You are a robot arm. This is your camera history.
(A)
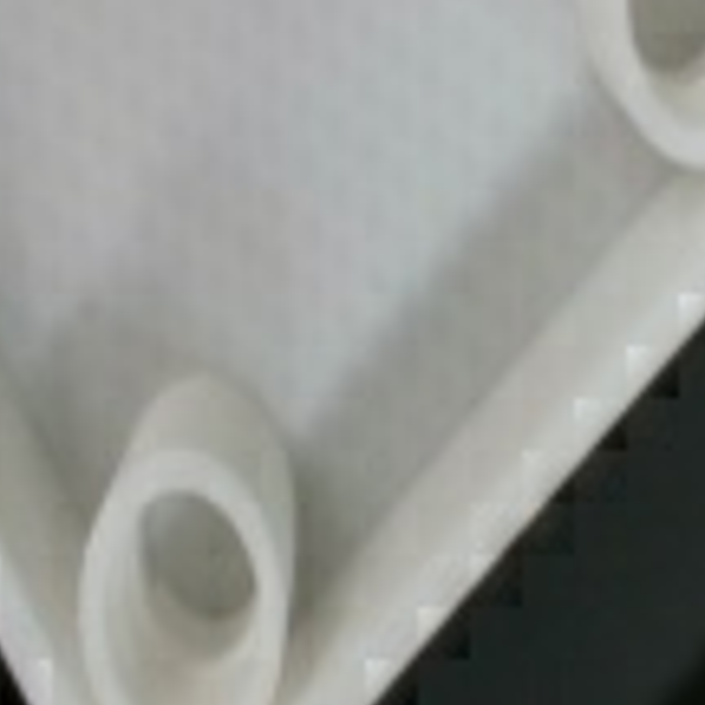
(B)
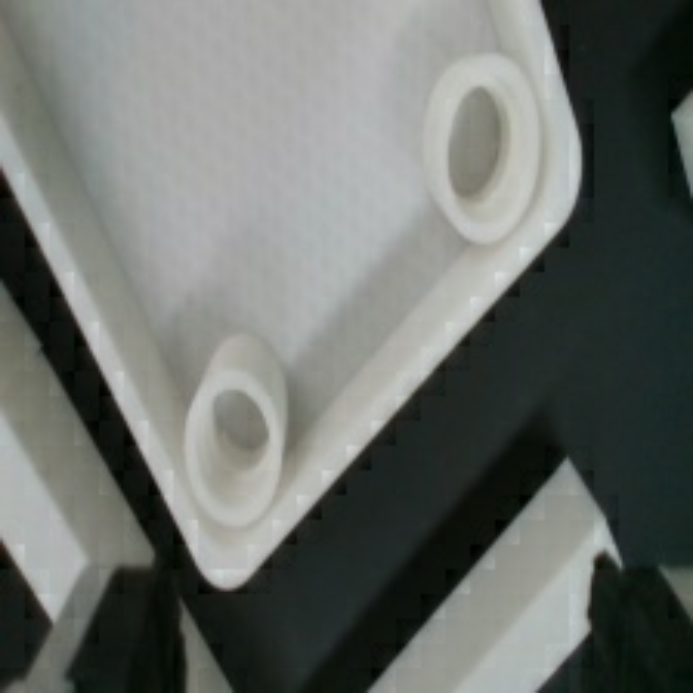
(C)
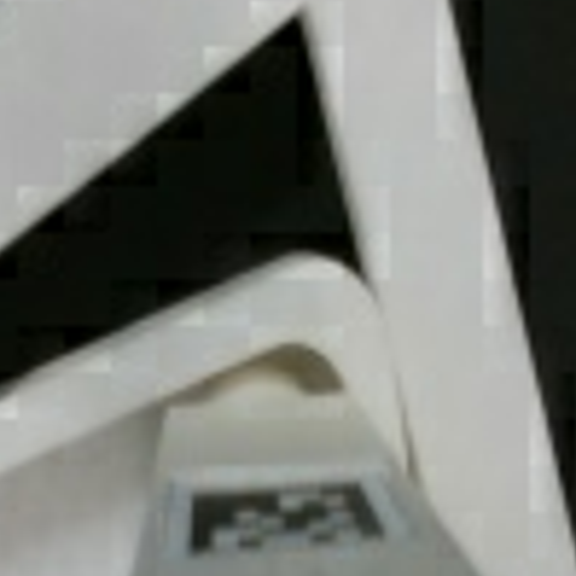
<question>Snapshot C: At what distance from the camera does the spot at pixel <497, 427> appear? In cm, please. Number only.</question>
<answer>14.8</answer>
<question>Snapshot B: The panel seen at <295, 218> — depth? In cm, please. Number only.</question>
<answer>18.2</answer>
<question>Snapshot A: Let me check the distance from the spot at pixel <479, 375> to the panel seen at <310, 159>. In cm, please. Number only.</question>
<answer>3.8</answer>
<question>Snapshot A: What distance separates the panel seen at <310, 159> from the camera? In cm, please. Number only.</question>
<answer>18.4</answer>
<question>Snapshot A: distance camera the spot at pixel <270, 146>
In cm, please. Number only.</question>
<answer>18.4</answer>
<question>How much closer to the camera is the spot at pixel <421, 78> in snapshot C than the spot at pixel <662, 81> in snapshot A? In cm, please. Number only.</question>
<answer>2.2</answer>
